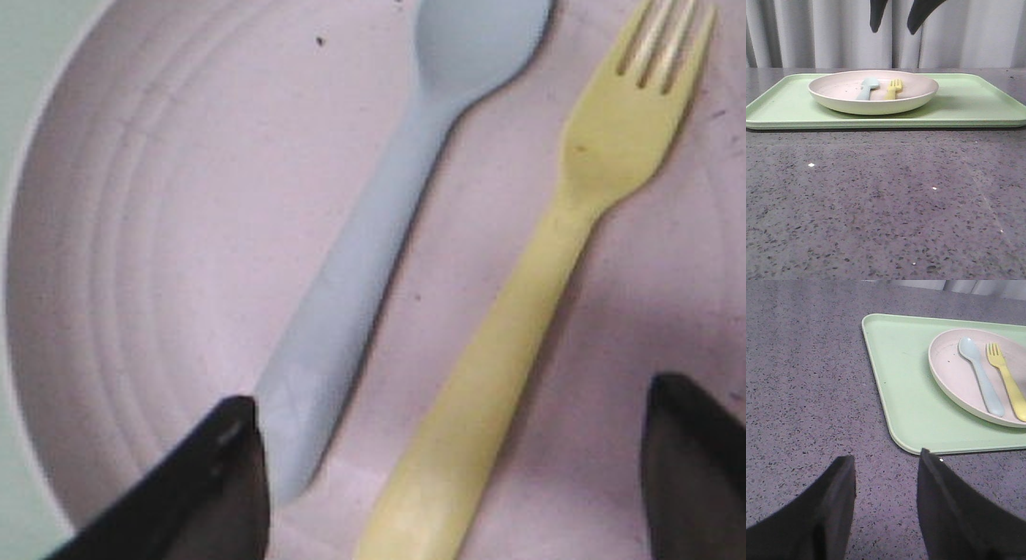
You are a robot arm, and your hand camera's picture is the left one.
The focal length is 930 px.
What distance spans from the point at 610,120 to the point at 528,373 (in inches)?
2.51

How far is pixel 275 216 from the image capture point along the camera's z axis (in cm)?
23.8

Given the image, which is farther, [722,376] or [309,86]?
[309,86]

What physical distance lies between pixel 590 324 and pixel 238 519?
0.459ft

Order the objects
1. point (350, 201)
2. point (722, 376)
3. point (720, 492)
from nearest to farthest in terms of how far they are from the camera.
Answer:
point (720, 492), point (722, 376), point (350, 201)

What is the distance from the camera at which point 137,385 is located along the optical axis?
0.767ft

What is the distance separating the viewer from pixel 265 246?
0.24 m

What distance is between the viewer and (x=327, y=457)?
230 millimetres

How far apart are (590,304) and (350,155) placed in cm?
7.0

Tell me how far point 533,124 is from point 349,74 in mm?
49

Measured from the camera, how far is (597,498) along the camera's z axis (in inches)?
8.55

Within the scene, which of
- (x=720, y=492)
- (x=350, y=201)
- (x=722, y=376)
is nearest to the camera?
(x=720, y=492)

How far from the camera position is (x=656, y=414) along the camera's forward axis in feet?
0.35

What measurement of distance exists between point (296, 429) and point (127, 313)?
0.168 ft

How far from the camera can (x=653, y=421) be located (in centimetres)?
10.7

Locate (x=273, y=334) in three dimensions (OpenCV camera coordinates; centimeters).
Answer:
(-2.4, 1.3, 23.4)

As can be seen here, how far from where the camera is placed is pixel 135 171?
0.786 ft

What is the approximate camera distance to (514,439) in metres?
0.22

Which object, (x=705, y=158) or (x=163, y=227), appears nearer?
(x=705, y=158)

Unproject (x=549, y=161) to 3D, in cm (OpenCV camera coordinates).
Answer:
(4.4, -2.9, 22.8)

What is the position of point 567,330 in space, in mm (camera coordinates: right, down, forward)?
(47, 12, 224)

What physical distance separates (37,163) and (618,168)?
0.451ft

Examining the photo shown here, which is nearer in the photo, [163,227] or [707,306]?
[707,306]
